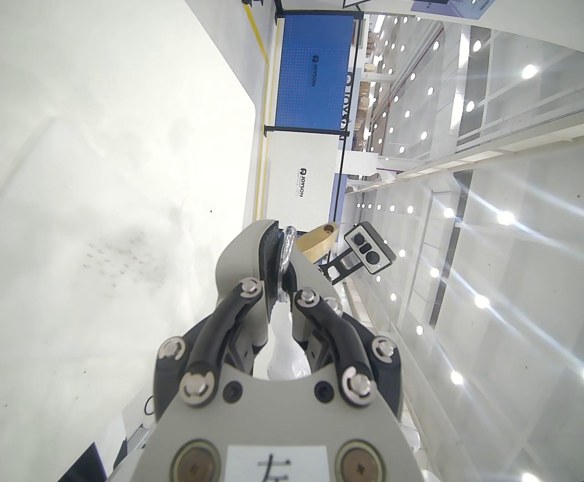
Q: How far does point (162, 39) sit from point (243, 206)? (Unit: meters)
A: 0.46
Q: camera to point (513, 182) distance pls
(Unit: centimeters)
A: 562
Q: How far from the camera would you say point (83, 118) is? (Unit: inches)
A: 8
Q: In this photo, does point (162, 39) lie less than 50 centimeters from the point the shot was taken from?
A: Yes.
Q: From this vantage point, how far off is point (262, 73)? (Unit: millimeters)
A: 2563
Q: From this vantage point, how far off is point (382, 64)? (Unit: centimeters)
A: 851
